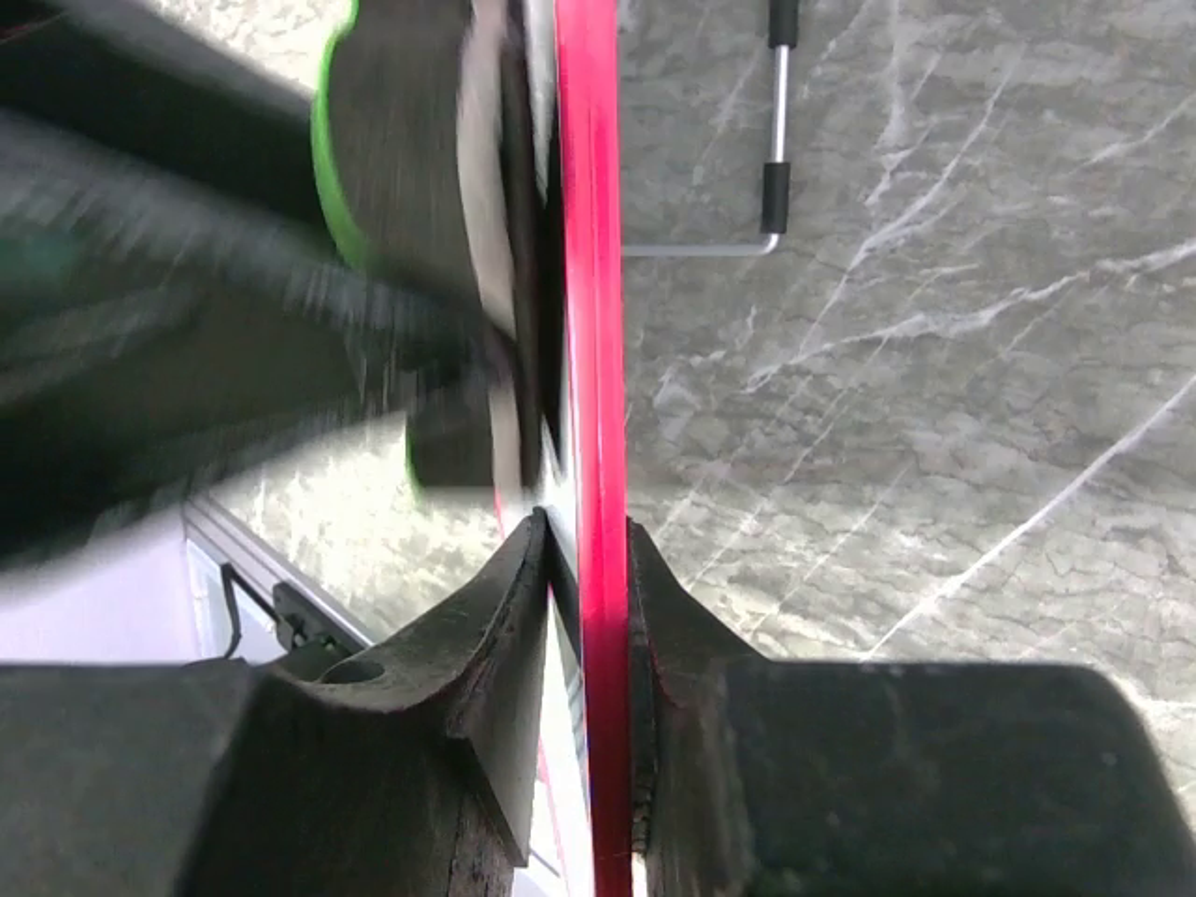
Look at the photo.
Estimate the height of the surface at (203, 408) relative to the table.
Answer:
~23.7 cm
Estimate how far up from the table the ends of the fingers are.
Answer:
~17.2 cm
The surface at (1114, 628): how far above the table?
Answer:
~0.0 cm
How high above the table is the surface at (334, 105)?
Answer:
~23.3 cm
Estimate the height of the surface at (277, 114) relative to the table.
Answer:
~22.0 cm
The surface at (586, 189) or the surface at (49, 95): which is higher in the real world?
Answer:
the surface at (49, 95)
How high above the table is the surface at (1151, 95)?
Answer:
~0.0 cm
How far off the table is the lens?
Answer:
~27.5 cm
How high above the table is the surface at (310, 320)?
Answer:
~23.0 cm
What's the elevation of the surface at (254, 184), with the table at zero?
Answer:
~22.1 cm
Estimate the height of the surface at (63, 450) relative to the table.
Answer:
~24.9 cm
